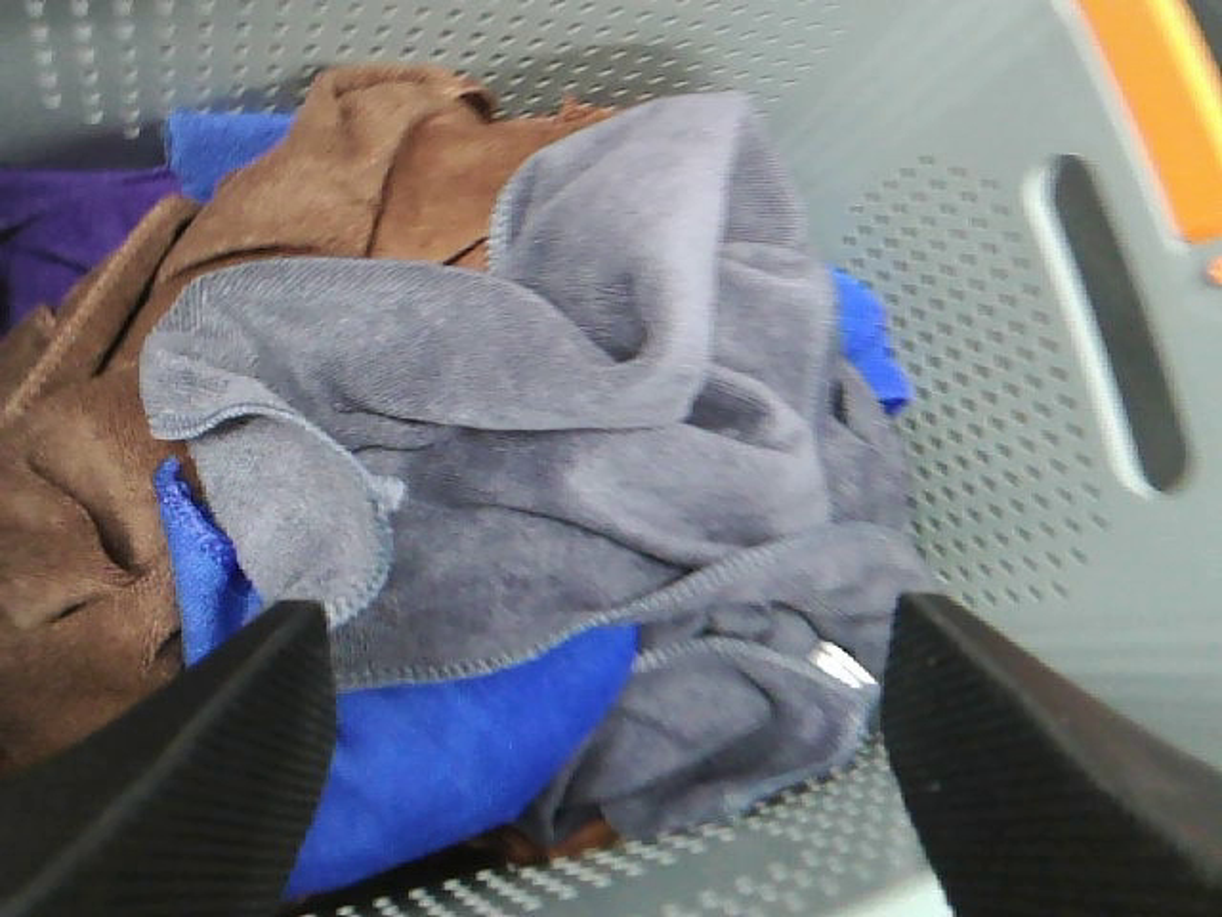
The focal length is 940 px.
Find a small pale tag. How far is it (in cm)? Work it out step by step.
Pixel: (841, 665)
Edges: (815, 648), (866, 685)
Apparent size = √((866 - 815)² + (685 - 648)²) = 63 px
True size ≈ 2.1 cm
Depth = focal length × true size / apparent size = 940 × 2.1 / 63 = 31.3 cm
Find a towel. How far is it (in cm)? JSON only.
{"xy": [575, 440], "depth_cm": 27.1}
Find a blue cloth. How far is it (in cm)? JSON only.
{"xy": [461, 747], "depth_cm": 25.6}
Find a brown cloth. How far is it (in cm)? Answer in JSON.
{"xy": [327, 172], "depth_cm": 28.0}
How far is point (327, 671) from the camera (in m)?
0.12
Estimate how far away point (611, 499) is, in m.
0.28
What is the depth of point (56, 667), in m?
0.23
